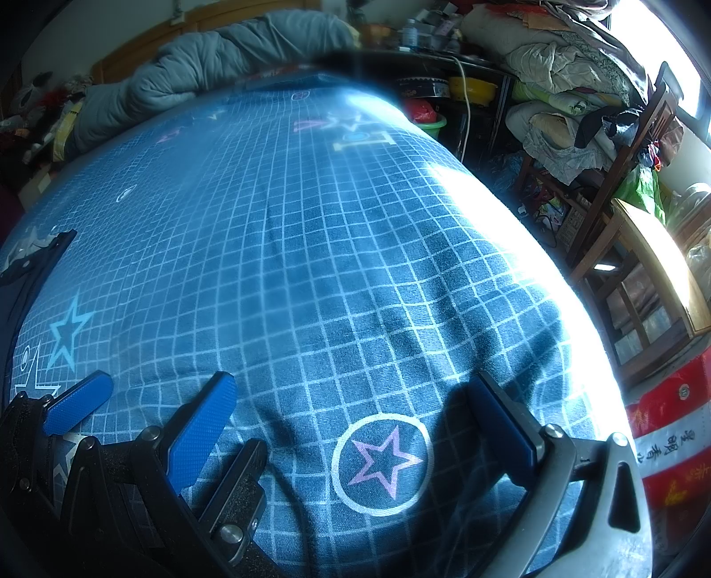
**Question:** How far off is the spot at pixel (553,117) from whoever took this picture? In cm, please. Digits only.
**Answer:** 68

**Question:** Which one is closer up, the spot at pixel (460,205) or the spot at pixel (333,61)?
**Answer:** spot at pixel (460,205)

**Question:** I'd like the distance from the camera to the spot at pixel (212,271). In cm, please. Digits only.
**Answer:** 29

**Question:** Give me the range from the camera to the spot at pixel (369,420). In cm, please. Digits only.
**Answer:** 18

